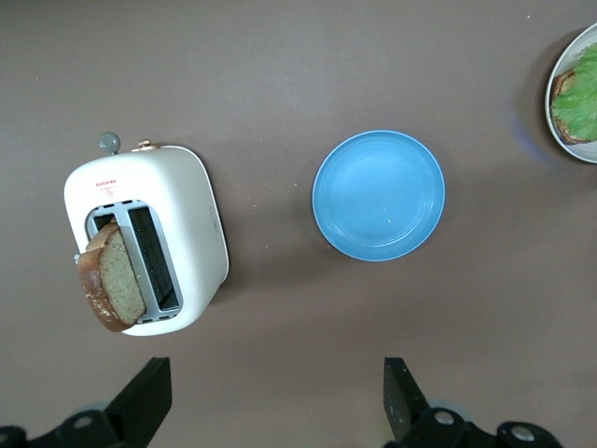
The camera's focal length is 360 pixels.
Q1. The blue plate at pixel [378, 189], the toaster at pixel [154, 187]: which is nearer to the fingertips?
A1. toaster

